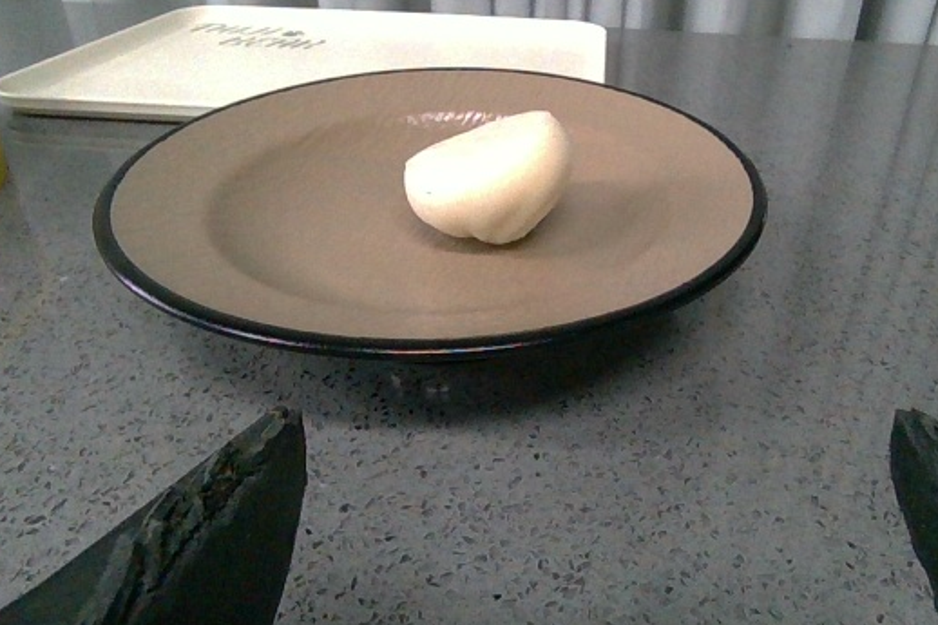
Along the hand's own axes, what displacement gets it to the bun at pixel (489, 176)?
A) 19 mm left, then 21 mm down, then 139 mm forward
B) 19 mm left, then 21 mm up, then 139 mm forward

A

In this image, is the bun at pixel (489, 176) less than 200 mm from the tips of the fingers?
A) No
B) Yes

B

